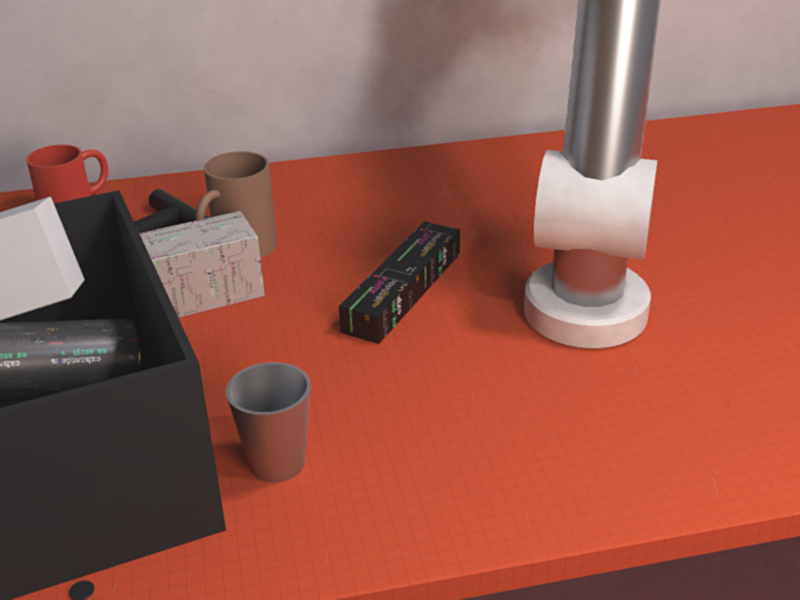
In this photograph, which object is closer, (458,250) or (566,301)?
(566,301)

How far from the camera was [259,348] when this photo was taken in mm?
1032

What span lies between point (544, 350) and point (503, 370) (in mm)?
54

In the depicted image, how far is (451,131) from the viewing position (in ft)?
5.117

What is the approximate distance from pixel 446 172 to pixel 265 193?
303 millimetres

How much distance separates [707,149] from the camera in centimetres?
140.0

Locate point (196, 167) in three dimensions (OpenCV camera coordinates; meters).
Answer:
(-0.301, -0.196, 1.503)

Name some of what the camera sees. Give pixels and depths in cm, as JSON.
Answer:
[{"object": "cup", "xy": [273, 431], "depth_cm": 82.7}, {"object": "coin", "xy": [81, 590], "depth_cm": 77.1}]

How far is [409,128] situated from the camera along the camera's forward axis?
5.059ft

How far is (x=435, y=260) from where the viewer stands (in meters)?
1.114

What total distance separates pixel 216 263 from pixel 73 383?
26.3 cm

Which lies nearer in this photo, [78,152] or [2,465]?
[2,465]

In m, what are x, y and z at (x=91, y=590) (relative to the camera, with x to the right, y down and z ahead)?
(-0.234, 0.221, 0.771)

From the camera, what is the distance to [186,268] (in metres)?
1.055

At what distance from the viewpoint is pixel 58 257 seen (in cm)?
83.6

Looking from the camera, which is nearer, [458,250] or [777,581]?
[458,250]

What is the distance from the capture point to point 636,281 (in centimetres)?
105.7

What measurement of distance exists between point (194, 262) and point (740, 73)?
990 millimetres
